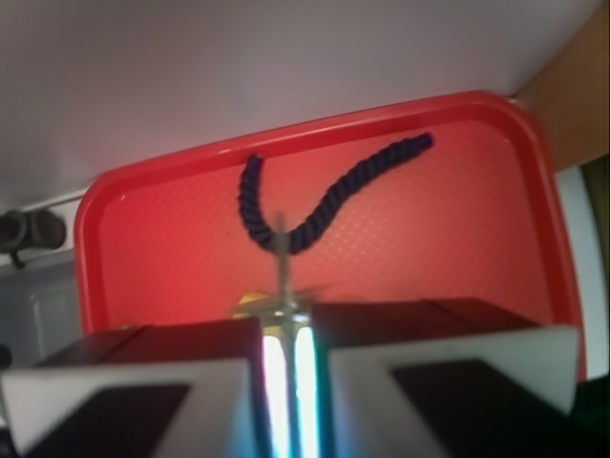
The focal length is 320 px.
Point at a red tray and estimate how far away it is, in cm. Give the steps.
Location: (463, 221)
Endpoints: (79, 215), (559, 209)
Span in the image = √((559 − 79)² + (215 − 209)²) = 480 px
Real span ≈ 40.8 cm
Distance = focal length × real span ÷ span in the image = 320 × 40.8 ÷ 480 = 27.2 cm
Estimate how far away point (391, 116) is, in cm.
25.7
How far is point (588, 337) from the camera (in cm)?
22.8
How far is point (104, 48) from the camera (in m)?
0.152
